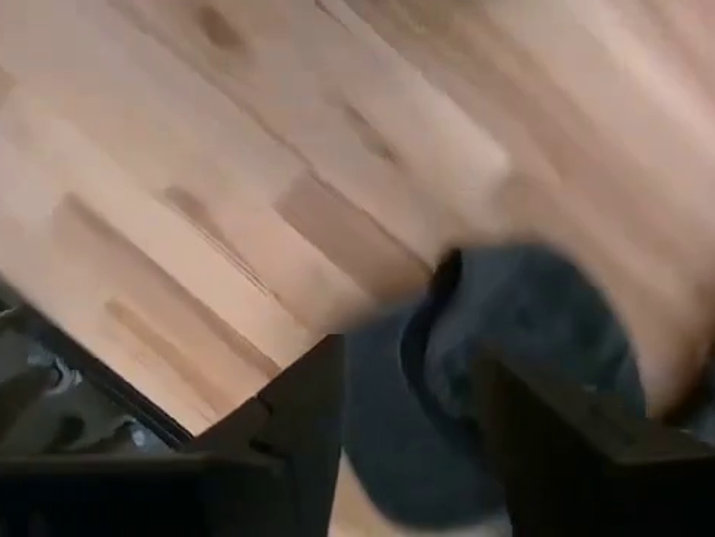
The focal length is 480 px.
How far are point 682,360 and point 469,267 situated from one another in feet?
0.574

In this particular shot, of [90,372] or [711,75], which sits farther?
[90,372]

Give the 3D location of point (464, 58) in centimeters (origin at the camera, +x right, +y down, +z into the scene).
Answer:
(6.8, -13.3, 30.6)

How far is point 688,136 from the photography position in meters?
0.301

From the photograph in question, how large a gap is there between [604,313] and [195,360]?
0.298 m

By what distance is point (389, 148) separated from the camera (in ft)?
1.064

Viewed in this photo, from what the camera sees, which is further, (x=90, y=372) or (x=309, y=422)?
(x=90, y=372)

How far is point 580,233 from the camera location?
32.2cm

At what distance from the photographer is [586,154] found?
0.311 metres

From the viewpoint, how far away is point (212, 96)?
33.0 cm

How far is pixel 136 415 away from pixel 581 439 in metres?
0.403

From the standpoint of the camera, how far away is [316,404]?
0.072 m

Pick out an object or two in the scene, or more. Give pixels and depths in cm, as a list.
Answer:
- hat (541,336): 32.8 cm

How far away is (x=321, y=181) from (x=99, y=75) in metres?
0.170

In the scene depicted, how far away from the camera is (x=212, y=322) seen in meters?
0.368

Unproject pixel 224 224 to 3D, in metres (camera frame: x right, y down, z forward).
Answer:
(-0.095, -0.031, 0.349)

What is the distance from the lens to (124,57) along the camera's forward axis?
13.07 inches
